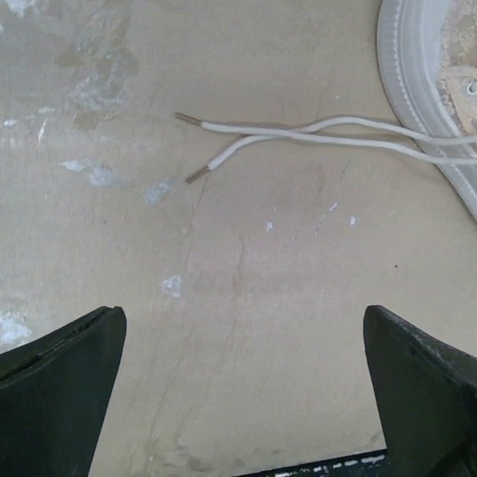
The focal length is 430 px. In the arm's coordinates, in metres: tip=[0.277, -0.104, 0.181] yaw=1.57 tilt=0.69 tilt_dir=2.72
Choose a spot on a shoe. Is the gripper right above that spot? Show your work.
Shoe: pixel (464, 77)
Spot straight below the gripper: (177, 229)
Error right in the picture ~ 0.187 m
Error up in the picture ~ 0.106 m
Picture right, in the arm's axes = (cos(yaw), sin(yaw)) = (cos(1.57), sin(1.57)) = (0.001, 1.000)
Picture up, in the arm's axes = (-sin(yaw), cos(yaw)) = (-1.000, 0.001)
Move = error right * picture right + error up * picture up = 0.187 * (0.001, 1.000) + 0.106 * (-1.000, 0.001) = (-0.106, 0.187) m
New position = tip + move = (0.277, -0.104) + (-0.106, 0.187) = (0.171, 0.083) m
Length of the move = sqrt((-0.106)**2 + 0.187**2) = 0.215 m
Lined up (within 0.02 m)? 0.215 >= 0.02, so no
